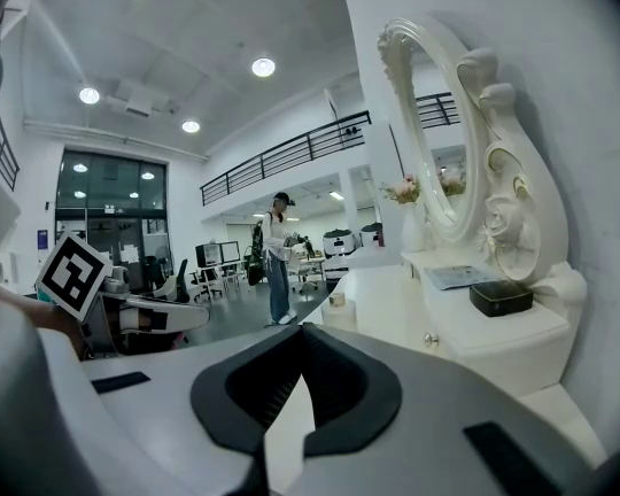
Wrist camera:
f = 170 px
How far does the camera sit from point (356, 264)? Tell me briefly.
The camera sees point (356, 264) at a depth of 1.5 m.
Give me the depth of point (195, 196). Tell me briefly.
The camera sees point (195, 196) at a depth of 5.2 m.
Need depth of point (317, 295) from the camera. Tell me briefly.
Seen from the camera, point (317, 295) lies at a depth of 3.0 m.
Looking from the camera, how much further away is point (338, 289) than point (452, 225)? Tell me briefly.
Point (338, 289) sits deeper in the scene than point (452, 225), by 0.3 m.
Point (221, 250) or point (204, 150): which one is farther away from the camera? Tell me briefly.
Checking point (221, 250) against point (204, 150), the farther from the camera turns out to be point (204, 150).
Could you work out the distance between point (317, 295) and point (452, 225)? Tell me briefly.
A string stretched from point (317, 295) to point (452, 225) would measure 2.8 m.
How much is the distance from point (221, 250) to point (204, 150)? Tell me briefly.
The distance separating point (221, 250) and point (204, 150) is roughly 4.3 m.
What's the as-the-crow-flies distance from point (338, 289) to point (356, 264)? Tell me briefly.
The segment joining point (338, 289) and point (356, 264) has a length of 0.9 m.
